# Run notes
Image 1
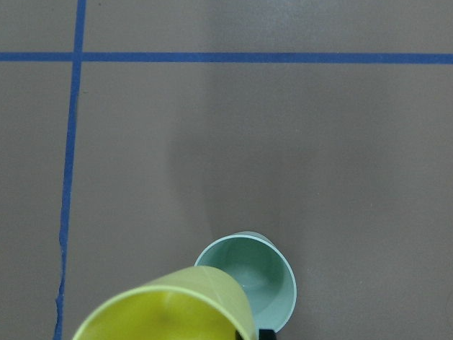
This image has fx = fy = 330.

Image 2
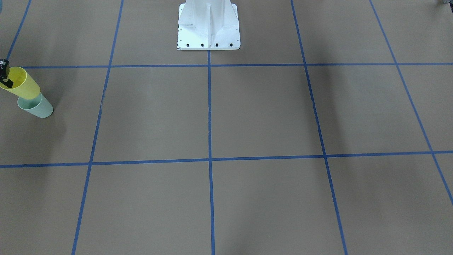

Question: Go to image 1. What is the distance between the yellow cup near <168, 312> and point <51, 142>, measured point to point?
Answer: 252 millimeters

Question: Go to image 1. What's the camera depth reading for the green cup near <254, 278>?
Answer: 308 millimeters

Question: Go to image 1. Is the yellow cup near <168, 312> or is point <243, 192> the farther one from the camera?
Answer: Point <243, 192>

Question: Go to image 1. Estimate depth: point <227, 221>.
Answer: 326 millimeters

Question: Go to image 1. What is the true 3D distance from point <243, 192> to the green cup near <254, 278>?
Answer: 81 millimeters

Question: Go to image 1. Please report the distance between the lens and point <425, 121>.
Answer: 308 millimeters

